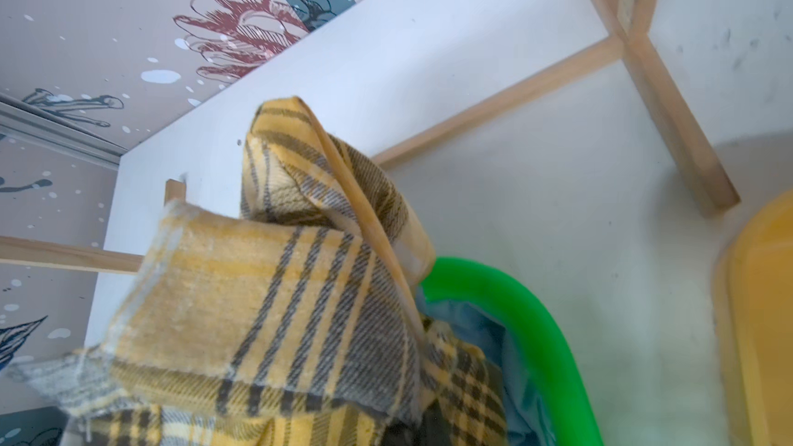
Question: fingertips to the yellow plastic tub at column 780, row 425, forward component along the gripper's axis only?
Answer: 4.2 centimeters

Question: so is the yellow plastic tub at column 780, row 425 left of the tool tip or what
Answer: no

